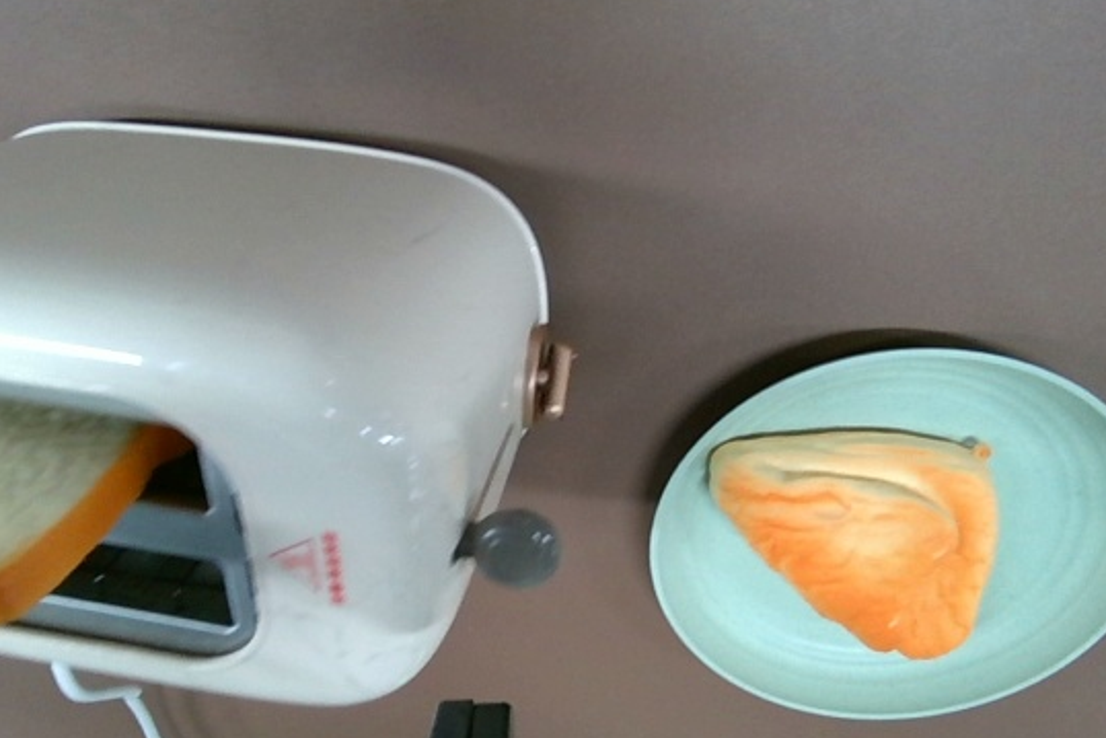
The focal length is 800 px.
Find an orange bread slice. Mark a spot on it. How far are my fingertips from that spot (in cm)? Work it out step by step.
Where the fingertips would meet: at (481, 728), depth: about 15.5 cm
Orange bread slice: at (870, 537), depth: about 30.6 cm
Forward = object depth - fingertip depth = 30.6 - 15.5 = 15.1 cm
Right of the fingertips: about 14.2 cm
Down from the fingertips: about -2.2 cm
Straight-line distance = sqrt(forward^2 + right^2 + down^2) = sqrt(15.1^2 + 14.2^2 + (-2.2)^2) = 20.8 cm
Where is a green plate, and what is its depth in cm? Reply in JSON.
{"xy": [1067, 455], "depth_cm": 31.4}
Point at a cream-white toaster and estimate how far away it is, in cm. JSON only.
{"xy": [212, 393], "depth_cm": 17.6}
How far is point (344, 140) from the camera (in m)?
0.301
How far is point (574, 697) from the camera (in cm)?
45.0
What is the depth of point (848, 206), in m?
0.285
